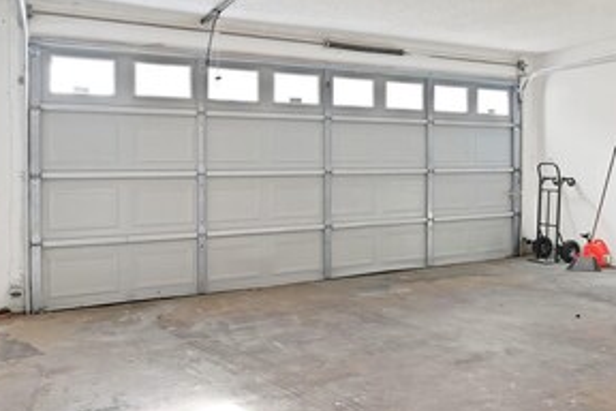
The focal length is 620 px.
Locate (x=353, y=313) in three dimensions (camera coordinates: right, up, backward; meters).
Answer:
(0.41, -0.89, -5.16)

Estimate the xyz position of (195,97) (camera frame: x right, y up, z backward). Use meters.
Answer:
(-1.00, 1.04, -6.24)

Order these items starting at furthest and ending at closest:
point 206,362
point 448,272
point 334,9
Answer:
point 448,272 > point 334,9 > point 206,362

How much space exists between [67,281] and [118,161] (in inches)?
43.5

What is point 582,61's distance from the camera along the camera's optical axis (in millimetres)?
6817

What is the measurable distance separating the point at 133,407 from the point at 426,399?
1465mm

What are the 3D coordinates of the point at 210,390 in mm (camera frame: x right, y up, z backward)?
(-477, -988, -3568)

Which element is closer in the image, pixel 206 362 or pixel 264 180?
pixel 206 362

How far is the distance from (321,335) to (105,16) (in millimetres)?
3444

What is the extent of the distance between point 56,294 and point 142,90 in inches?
74.9

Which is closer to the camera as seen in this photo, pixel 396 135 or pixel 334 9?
pixel 334 9

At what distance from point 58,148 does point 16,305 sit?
1.33 m

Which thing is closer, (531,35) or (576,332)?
(576,332)

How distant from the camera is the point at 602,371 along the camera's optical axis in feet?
10.9

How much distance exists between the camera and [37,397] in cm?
367

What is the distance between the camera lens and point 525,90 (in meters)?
7.71

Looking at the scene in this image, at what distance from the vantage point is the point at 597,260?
21.5ft

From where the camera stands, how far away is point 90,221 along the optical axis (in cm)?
598

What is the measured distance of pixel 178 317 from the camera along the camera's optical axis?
5.36 metres

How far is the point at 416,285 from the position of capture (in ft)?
20.6

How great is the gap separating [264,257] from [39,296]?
1.92 meters

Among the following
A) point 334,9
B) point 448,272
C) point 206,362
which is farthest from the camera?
point 448,272

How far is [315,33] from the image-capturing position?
21.8ft
